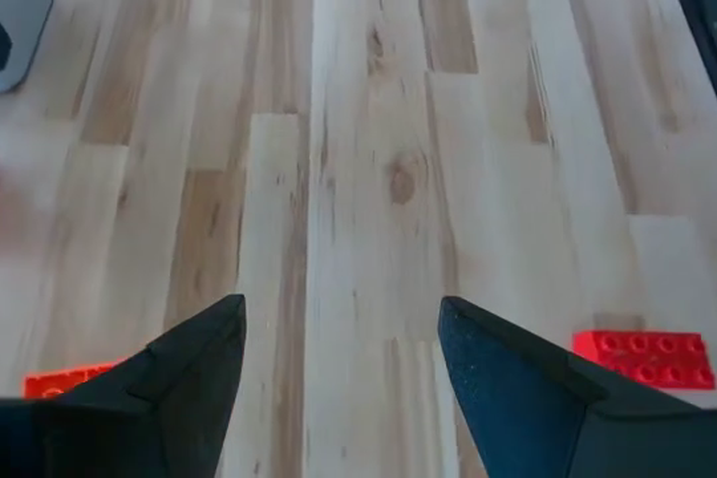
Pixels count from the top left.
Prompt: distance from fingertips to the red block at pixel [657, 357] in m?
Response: Roughly 0.231 meters.

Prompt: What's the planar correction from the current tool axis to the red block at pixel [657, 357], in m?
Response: Right: 0.185 meters, down: 0.087 meters.

